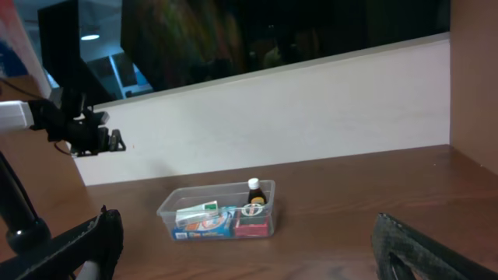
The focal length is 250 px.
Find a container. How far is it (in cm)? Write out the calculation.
Pixel: (241, 222)
Edge pixels: (157, 213), (273, 208)
Size in pixels = √((273 - 157)² + (213 - 208)²) = 116 px
Actual size ≈ 31.3 cm
Distance from the camera = focal length · actual size / size in pixels = 250 · 31.3 / 116 = 67.5 cm
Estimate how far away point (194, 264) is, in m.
0.610
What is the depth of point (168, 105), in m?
1.046
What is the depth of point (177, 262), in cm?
63.1
